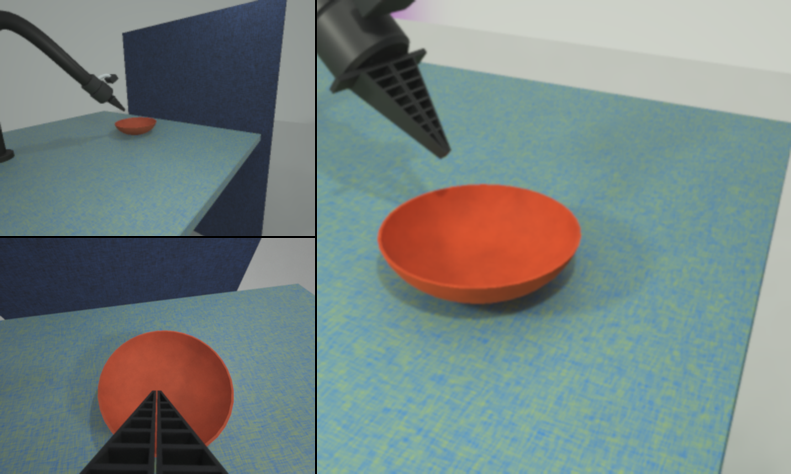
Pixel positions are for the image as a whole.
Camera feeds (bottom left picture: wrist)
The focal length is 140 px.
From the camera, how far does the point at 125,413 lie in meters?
0.209

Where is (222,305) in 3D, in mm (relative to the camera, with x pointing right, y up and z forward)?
(174, 135, 378)

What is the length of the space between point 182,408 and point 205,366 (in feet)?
0.265

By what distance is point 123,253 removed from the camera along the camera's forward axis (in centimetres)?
50.4

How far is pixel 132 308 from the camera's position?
0.381 meters

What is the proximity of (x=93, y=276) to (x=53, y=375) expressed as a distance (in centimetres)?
44.5

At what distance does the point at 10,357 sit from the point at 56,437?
0.710 feet

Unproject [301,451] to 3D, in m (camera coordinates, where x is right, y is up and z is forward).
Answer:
(0.197, -0.130, 0.194)

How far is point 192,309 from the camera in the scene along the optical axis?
0.373m

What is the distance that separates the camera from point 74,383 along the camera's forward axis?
0.258 meters

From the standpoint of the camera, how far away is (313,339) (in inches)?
12.03

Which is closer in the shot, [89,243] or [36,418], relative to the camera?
[36,418]

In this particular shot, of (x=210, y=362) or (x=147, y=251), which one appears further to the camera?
(x=147, y=251)

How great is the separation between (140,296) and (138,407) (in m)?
0.635

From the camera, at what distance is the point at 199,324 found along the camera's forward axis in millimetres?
339

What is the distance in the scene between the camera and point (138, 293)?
63.5 cm

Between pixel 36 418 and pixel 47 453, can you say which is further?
pixel 36 418
